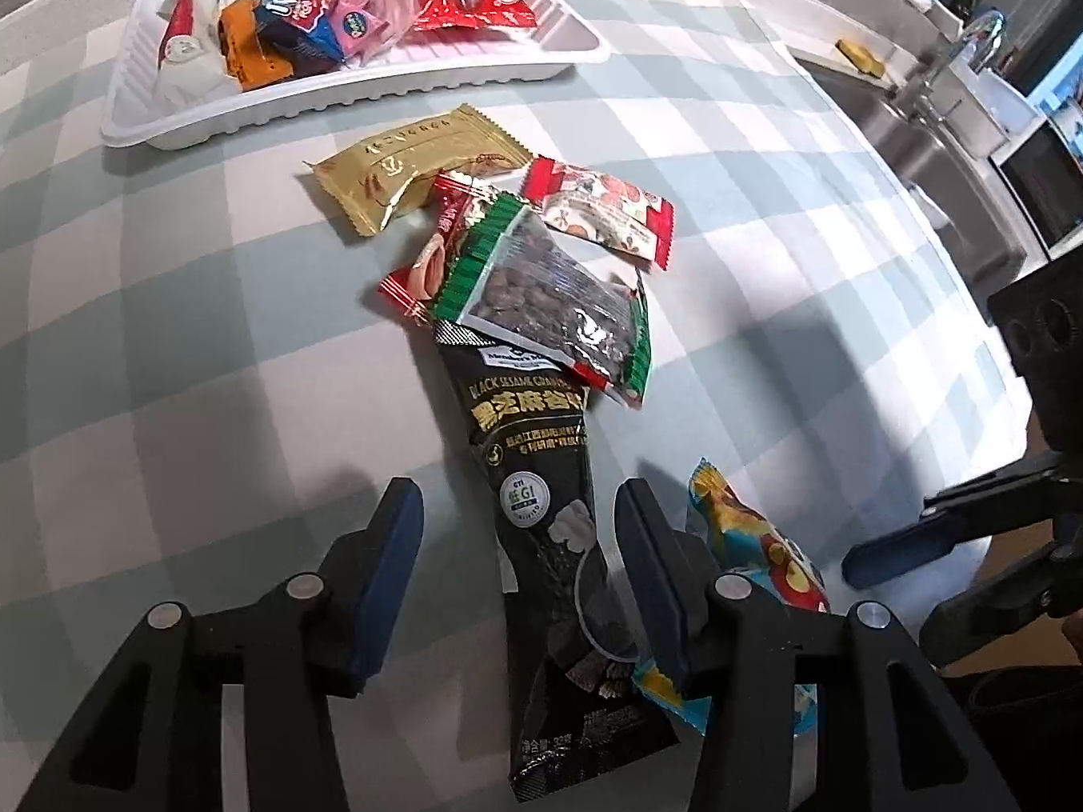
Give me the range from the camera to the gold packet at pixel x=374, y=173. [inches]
7.0 in from the camera.
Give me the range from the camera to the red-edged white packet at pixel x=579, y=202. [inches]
8.0 in from the camera.
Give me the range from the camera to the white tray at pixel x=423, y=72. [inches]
7.9 in from the camera.
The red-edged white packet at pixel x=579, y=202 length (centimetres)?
Maybe 7.3 cm.
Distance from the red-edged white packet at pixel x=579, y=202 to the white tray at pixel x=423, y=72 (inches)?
Straight line: 3.9 in.
